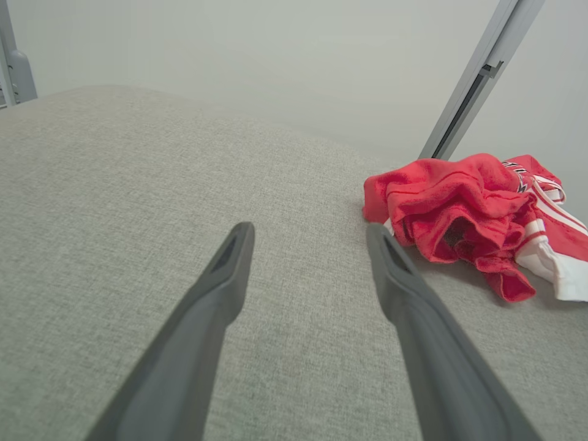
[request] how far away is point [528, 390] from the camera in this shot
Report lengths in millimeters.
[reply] 168 mm, roughly.
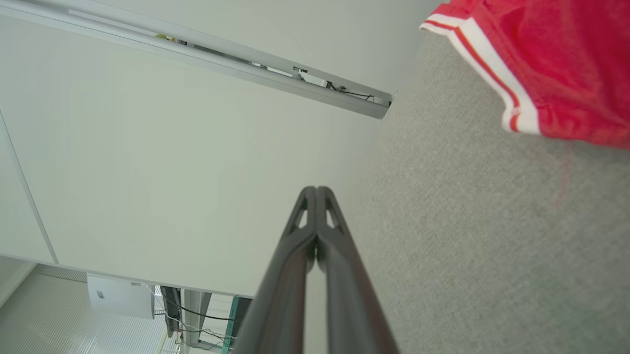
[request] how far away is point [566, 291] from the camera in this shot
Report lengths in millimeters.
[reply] 111 mm, roughly.
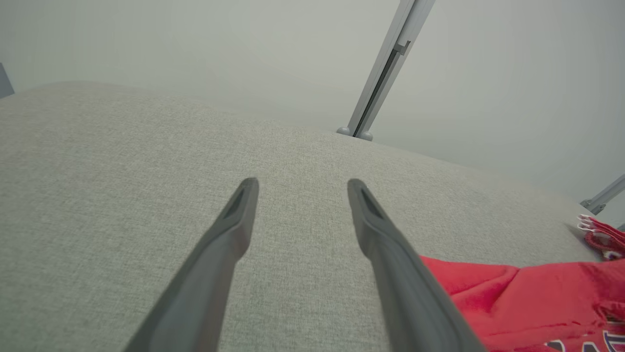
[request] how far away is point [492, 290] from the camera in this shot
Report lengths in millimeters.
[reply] 205 mm, roughly.
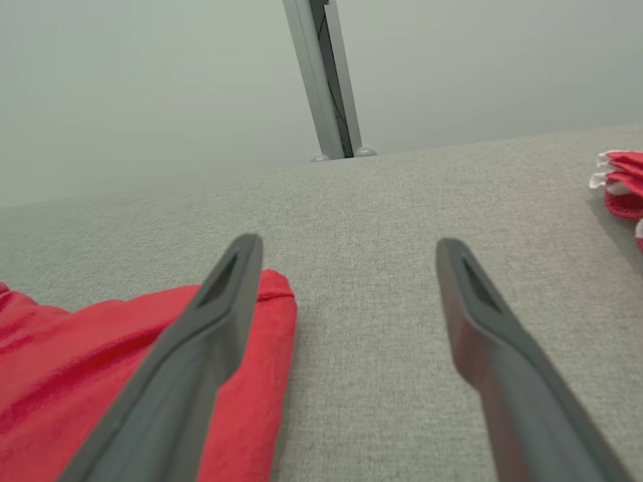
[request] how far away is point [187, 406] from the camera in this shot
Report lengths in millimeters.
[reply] 72 mm, roughly.
